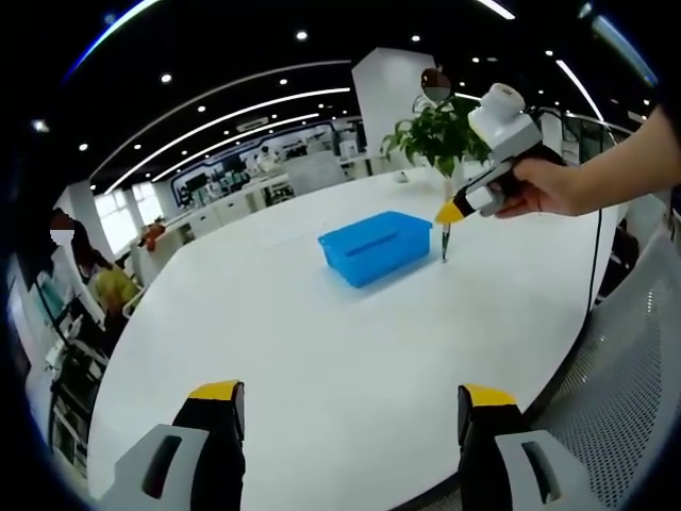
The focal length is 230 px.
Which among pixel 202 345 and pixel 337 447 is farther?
pixel 202 345

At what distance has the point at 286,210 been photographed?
0.884 metres

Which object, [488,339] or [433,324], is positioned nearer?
[488,339]

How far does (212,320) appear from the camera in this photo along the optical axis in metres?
0.337

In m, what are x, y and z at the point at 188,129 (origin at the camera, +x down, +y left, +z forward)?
(-2.993, 3.349, 2.897)

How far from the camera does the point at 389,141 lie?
0.683m

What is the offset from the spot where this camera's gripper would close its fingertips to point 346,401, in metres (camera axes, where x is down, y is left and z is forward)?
(0.061, 0.010, 0.073)

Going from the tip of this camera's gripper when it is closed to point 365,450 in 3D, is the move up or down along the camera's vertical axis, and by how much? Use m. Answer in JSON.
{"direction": "down", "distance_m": 0.086}

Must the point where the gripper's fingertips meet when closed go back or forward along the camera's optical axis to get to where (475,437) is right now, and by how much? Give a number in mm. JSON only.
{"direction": "back", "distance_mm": 56}

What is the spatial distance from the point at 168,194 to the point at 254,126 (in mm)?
2700

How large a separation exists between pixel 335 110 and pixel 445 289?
215.74 inches

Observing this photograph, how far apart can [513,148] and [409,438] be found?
11.17 inches

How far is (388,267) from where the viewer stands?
0.344m

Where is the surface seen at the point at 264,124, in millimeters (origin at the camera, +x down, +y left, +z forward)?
(-3504, 2041, 4008)

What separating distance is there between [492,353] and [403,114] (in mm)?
3164

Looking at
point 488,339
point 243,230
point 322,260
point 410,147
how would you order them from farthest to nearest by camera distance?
point 243,230 → point 410,147 → point 322,260 → point 488,339

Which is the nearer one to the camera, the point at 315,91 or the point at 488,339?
the point at 488,339

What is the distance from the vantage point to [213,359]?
0.260 metres

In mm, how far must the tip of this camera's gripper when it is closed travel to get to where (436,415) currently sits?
102

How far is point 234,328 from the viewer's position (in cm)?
30.9

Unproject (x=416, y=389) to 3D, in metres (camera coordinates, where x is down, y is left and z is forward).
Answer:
(0.106, -0.059, 0.185)

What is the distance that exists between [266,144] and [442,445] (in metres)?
5.623

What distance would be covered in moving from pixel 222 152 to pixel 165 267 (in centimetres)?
496.3

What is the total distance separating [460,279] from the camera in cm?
30.0

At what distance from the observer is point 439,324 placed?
9.59 inches

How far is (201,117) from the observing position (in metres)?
2.775

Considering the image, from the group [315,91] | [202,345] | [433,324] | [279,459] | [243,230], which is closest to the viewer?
[279,459]
